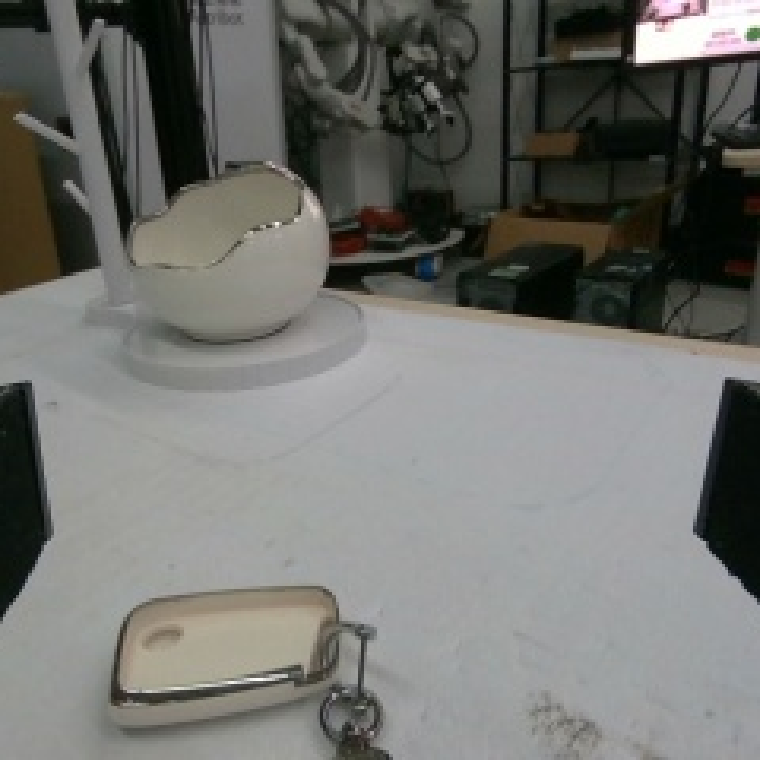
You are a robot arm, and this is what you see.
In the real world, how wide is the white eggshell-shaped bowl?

124 mm

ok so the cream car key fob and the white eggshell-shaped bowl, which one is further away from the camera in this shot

the white eggshell-shaped bowl

